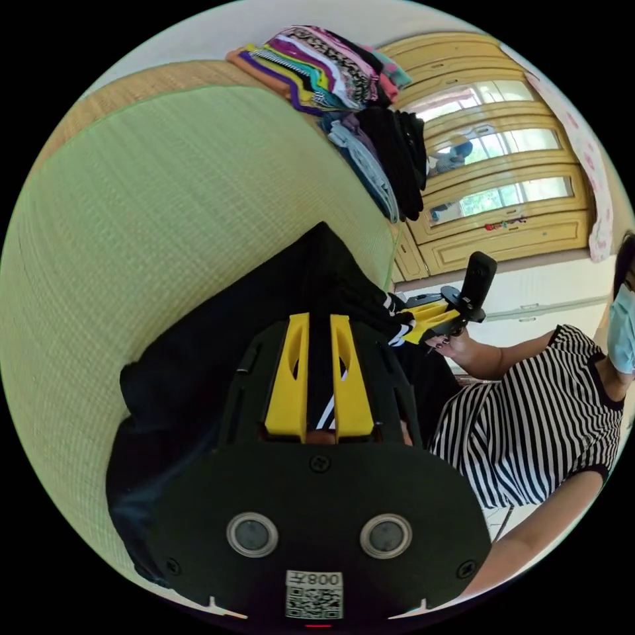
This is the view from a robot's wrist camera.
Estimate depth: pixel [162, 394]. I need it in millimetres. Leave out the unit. 155
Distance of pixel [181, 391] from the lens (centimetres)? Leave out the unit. 17.4
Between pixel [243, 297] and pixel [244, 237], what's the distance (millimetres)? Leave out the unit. 104
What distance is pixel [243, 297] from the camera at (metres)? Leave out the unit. 0.255
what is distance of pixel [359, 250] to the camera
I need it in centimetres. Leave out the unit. 49.7
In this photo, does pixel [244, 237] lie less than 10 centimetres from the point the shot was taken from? No.
